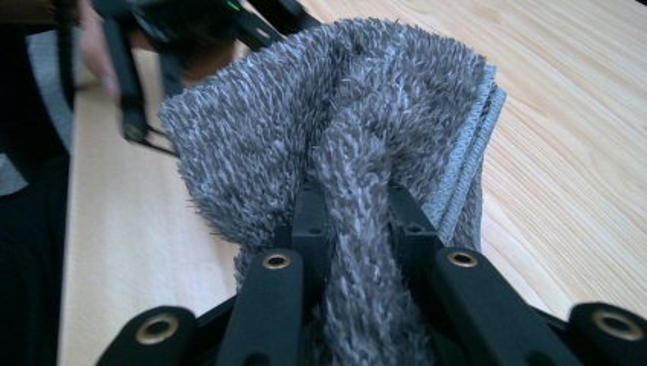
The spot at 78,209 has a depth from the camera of 0.211 metres.
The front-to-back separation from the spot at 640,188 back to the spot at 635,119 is 0.041 metres.
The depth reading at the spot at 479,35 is 0.340 metres.
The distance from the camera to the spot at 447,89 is 0.104 metres.
